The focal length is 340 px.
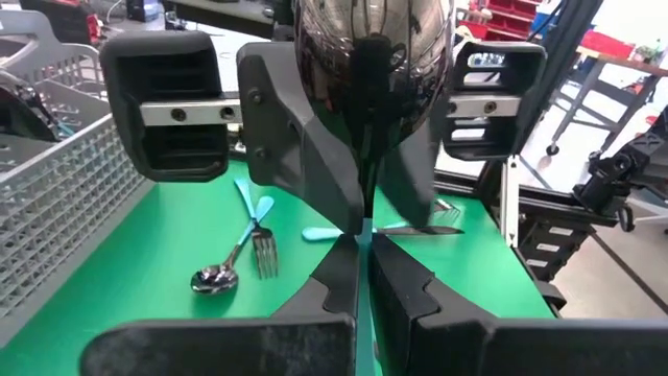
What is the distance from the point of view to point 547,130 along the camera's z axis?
356.6 centimetres

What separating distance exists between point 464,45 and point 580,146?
4.13m

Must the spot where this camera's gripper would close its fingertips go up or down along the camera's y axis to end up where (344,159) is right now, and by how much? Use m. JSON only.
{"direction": "up", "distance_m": 0.029}

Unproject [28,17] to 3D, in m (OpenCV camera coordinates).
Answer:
(-0.278, -0.157, 0.303)

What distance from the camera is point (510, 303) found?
0.41 m

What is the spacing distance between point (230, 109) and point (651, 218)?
10.514 feet

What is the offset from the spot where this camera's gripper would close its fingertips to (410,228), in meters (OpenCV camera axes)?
(0.095, 0.034, 0.374)

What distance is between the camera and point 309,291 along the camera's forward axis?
67 mm

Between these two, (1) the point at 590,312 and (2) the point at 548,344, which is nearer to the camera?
(2) the point at 548,344

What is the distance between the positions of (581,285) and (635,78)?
2.57 meters

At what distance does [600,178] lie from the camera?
0.61m

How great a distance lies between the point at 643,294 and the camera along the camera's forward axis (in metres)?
1.75

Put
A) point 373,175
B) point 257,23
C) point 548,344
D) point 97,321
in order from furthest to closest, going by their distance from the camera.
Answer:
1. point 257,23
2. point 97,321
3. point 373,175
4. point 548,344

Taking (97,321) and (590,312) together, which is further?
(590,312)

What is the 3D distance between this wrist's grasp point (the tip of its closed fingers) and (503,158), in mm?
103

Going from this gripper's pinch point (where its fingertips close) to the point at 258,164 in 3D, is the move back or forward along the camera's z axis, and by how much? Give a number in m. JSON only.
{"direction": "forward", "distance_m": 0.037}

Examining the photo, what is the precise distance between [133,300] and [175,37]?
0.907ft

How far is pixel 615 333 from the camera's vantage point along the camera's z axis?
1.39 inches

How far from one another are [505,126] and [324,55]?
12.1 centimetres

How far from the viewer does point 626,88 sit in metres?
3.15

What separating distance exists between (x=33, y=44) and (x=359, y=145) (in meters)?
0.38

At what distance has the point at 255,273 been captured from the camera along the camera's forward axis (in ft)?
1.22

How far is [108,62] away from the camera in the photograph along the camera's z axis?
0.436 ft

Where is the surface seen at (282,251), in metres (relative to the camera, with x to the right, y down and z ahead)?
(-0.065, 0.072, 0.408)

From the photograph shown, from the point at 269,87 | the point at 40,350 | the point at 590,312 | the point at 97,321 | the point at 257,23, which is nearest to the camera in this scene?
the point at 269,87

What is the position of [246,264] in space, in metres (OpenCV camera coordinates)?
(-0.101, 0.082, 0.380)

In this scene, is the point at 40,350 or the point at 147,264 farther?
the point at 147,264
